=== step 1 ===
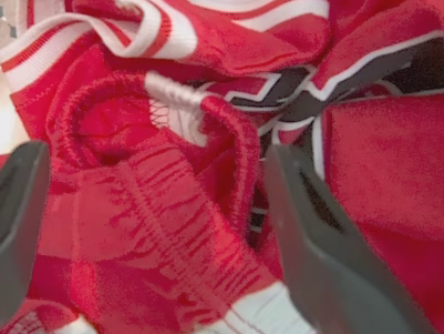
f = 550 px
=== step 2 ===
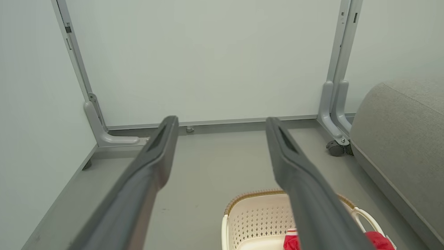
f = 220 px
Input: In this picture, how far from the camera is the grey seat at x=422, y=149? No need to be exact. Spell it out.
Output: nineteen inches
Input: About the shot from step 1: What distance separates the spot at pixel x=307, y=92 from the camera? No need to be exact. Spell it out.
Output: seven inches
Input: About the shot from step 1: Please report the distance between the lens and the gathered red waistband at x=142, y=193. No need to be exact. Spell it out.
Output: six inches
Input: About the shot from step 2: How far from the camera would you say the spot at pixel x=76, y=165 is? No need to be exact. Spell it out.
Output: twenty-seven inches
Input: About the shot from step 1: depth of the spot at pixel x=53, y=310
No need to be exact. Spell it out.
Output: six inches
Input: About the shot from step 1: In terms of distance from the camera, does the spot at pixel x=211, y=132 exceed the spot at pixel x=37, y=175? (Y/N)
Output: Y
